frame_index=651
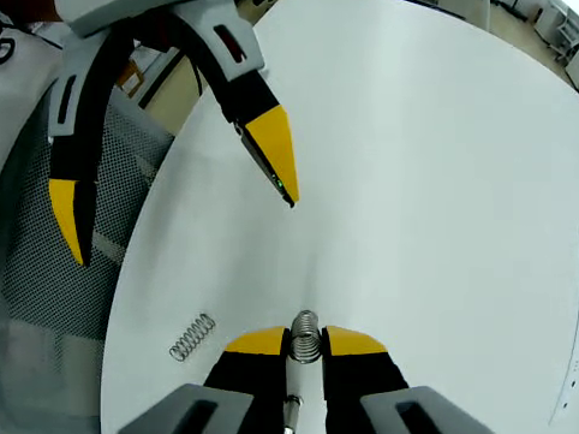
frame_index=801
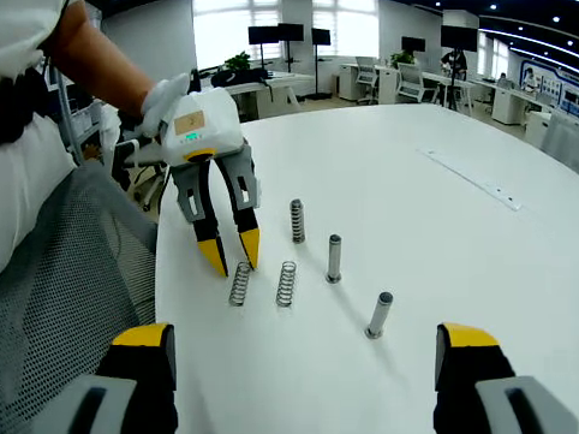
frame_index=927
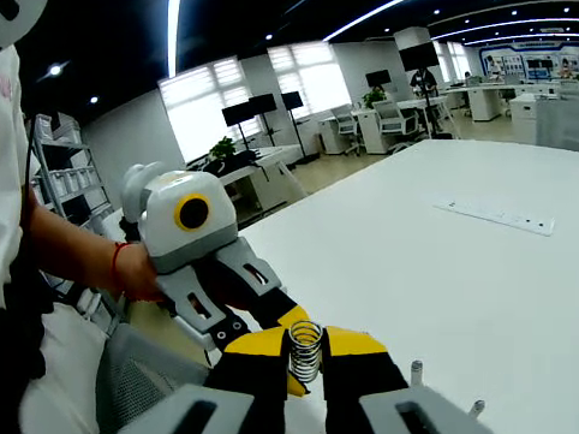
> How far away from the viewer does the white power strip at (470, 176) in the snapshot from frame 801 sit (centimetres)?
44.2
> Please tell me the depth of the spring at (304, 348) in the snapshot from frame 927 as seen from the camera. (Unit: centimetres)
10.3
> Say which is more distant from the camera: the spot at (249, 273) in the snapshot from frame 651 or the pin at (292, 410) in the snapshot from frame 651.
spot at (249, 273) in the snapshot from frame 651
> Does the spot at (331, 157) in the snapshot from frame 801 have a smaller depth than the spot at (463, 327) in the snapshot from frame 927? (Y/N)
N
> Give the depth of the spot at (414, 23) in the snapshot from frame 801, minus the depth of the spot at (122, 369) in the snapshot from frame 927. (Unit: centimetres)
394.6
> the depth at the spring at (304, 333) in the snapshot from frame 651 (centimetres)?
10.9
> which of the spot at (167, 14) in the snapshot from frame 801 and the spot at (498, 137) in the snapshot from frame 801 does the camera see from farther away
spot at (167, 14) in the snapshot from frame 801
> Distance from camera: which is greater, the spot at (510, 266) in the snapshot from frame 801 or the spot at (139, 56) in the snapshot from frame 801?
spot at (139, 56) in the snapshot from frame 801
